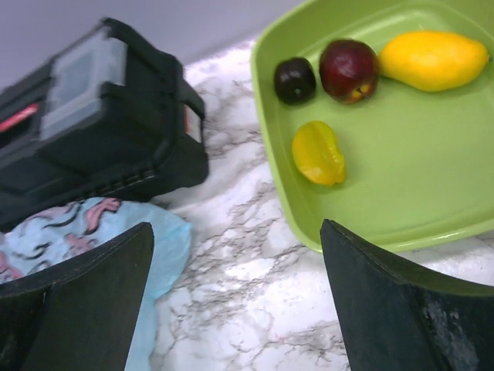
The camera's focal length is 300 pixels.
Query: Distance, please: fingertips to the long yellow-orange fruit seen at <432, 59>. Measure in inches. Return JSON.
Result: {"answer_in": 13.0}
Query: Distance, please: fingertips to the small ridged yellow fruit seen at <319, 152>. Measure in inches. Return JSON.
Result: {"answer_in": 10.0}
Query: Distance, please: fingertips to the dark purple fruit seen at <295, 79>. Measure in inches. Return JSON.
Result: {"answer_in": 12.9}
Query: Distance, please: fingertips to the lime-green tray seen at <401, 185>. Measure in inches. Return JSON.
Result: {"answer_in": 11.2}
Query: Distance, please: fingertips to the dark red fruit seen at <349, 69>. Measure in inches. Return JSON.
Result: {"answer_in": 12.0}
